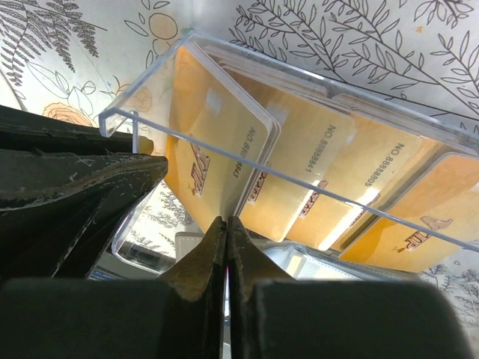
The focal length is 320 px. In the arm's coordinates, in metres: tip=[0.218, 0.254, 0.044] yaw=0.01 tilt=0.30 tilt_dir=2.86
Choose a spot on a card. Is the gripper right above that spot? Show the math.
Card: at (471, 192)
Spot straight below the gripper: (249, 165)
Offset right in the image: about 0.100 m
Offset up in the image: about 0.018 m, ignoring height (the point only appears below the landing spot because of the viewpoint)
Image right, in the arm's axes = (cos(yaw), sin(yaw)) = (cos(0.01), sin(0.01)) = (1.000, 0.010)
Image up, in the arm's axes = (-sin(yaw), cos(yaw)) = (-0.010, 1.000)
Move = offset right * image right + offset up * image up = 0.100 * (1.000, 0.010) + 0.018 * (-0.010, 1.000) = (0.100, 0.019) m
Goal = tip + move = (0.218, 0.254) + (0.100, 0.019) = (0.318, 0.273) m
Length of the move = sqrt(0.100^2 + 0.019^2) = 0.102 m
Lined up (within 0.02 m)? 0.102 >= 0.02, so no
